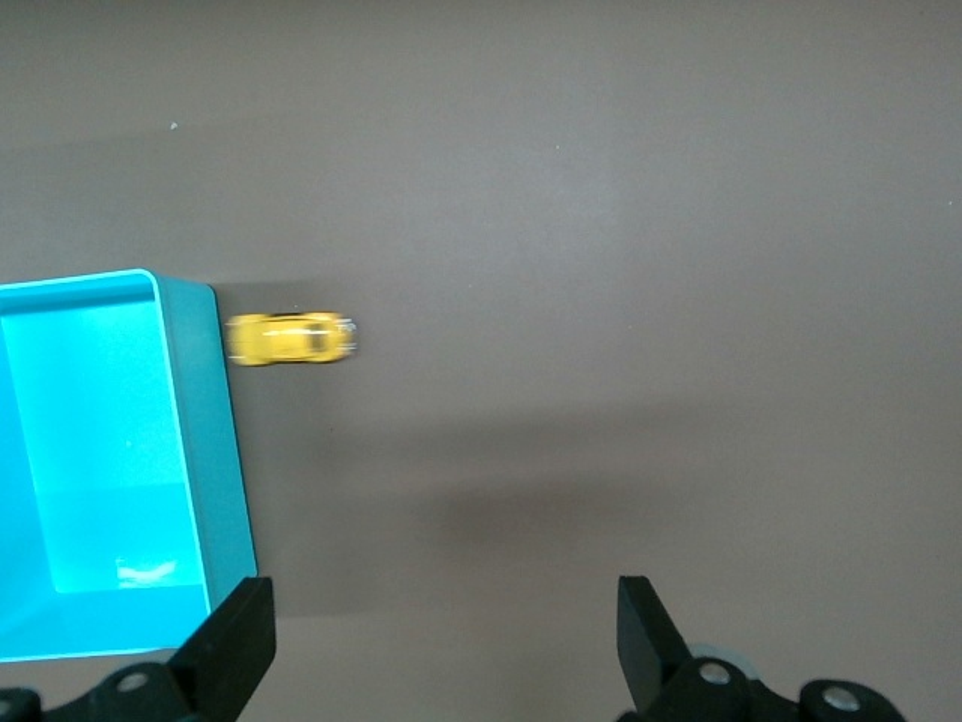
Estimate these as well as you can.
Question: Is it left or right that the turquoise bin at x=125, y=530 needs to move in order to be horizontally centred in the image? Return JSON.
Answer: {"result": "right"}

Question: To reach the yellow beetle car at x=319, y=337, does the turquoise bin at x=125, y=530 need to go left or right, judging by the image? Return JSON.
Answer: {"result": "right"}

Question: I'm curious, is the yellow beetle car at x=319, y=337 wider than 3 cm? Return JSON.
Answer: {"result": true}

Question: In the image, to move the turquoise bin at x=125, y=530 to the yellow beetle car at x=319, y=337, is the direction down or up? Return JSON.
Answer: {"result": "up"}

